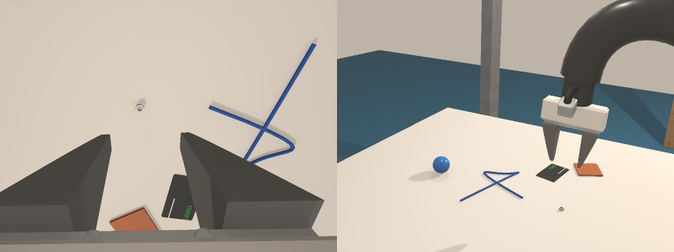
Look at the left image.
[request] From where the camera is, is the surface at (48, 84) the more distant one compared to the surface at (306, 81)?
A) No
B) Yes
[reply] A
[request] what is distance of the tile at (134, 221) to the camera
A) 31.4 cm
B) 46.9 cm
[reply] A
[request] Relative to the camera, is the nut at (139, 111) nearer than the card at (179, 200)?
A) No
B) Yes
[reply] B
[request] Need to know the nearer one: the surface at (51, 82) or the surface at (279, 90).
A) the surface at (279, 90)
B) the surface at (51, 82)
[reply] B
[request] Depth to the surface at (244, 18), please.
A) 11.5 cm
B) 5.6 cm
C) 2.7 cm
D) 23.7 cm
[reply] D
